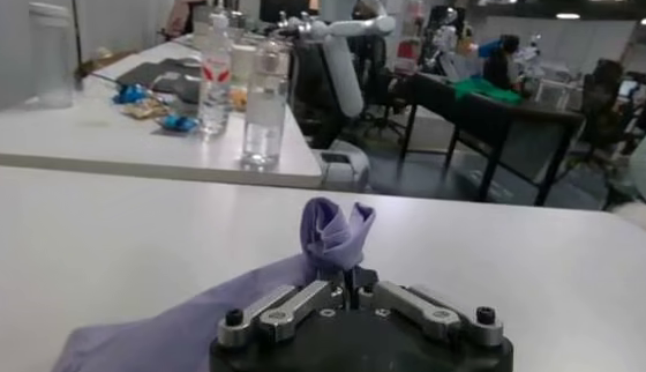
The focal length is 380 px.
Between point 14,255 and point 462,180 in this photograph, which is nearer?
point 14,255

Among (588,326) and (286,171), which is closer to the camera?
(588,326)

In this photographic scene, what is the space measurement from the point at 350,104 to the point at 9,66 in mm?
1773

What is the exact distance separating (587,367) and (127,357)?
15.60 inches

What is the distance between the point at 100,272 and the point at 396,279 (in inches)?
11.93

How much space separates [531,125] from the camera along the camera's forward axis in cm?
249.6

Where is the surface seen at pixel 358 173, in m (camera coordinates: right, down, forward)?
(0.217, -0.075, 2.352)

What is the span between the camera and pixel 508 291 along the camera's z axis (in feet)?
1.437

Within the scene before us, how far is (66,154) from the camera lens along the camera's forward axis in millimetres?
586

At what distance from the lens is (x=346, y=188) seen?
92.40 inches

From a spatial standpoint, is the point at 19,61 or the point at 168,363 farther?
the point at 19,61

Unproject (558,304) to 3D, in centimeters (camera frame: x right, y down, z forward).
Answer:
(26.9, 13.5, 43.1)

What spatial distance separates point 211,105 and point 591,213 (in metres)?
0.758

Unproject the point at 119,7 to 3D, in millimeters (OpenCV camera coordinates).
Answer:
(-1744, -1524, 3222)

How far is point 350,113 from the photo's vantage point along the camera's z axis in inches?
90.55

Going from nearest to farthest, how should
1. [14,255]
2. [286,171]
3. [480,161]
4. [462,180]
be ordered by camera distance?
1. [14,255]
2. [286,171]
3. [462,180]
4. [480,161]

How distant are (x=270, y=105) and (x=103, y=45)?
9.889 ft

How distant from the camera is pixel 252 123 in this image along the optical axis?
2.115ft

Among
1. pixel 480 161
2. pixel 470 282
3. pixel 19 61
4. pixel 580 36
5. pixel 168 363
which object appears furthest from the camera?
pixel 580 36

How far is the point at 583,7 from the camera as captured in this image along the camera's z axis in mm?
6633

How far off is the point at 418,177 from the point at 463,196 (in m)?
0.400

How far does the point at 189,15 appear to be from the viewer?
13.577 ft

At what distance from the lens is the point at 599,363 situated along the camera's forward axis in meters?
0.356
